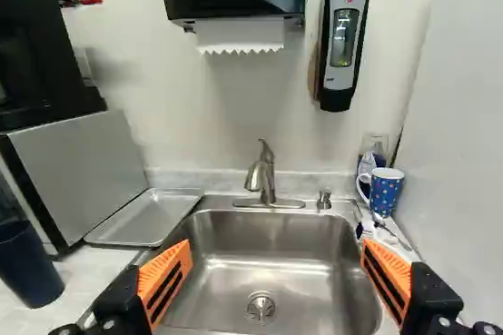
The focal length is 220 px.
Set the gripper width for the dotted blue mug @ 386,180: how wide is it? 14.6cm
What depth does the camera see the faucet @ 261,172 at? 54.1cm
How far into the scene is the shallow metal tray @ 145,221, counting from the camera? 70.3cm
